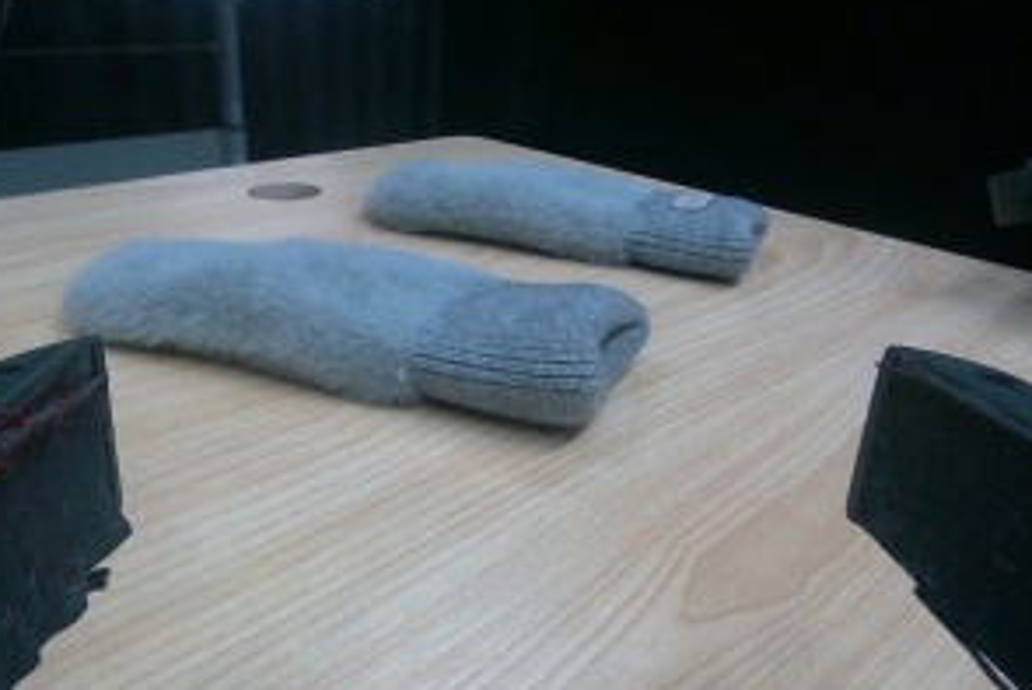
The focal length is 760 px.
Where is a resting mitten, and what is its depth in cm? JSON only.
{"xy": [390, 327], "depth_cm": 26.8}
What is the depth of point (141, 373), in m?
0.282
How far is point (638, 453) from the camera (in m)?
0.241
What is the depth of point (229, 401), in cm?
26.5
